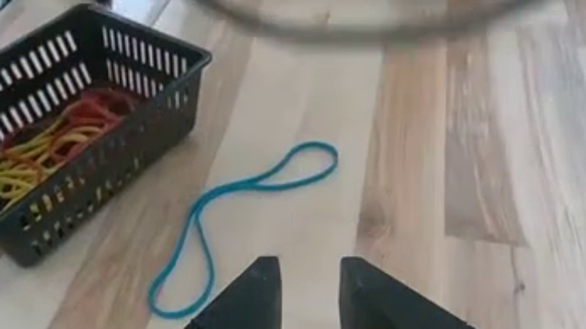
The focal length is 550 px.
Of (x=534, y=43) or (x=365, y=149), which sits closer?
(x=365, y=149)

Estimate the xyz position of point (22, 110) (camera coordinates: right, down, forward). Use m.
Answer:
(-0.165, -0.033, 0.325)

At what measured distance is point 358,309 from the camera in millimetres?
90

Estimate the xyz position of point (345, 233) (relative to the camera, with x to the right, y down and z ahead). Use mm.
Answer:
(26, 36, 282)

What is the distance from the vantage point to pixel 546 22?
0.417 metres

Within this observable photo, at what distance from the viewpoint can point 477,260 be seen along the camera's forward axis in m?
0.270

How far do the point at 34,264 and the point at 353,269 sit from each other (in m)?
0.218

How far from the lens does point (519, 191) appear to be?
0.301 meters

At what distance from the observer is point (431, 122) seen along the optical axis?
342 millimetres

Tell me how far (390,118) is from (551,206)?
103 millimetres

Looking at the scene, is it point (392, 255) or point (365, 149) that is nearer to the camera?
point (392, 255)

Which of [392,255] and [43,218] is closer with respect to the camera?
[43,218]

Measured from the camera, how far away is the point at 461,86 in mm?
366

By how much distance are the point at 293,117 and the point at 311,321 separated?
142mm

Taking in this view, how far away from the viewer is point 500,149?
0.325m

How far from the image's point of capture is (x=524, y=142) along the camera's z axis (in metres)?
0.328

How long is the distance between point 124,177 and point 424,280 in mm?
166

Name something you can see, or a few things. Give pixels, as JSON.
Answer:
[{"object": "blue band", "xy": [201, 204]}]
